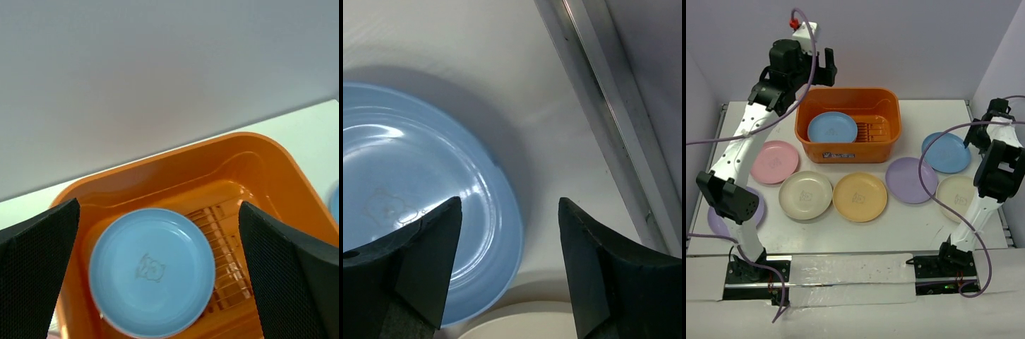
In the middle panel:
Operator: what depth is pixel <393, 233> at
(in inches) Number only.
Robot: 3.8
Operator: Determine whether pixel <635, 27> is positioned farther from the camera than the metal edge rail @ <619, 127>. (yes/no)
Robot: No
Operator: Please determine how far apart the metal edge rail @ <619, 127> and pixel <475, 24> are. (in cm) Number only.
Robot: 11.6
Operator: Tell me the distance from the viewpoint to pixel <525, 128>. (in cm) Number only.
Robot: 18.2
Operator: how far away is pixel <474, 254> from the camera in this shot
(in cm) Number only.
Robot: 22.6
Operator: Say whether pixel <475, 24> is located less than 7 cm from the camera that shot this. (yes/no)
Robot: No
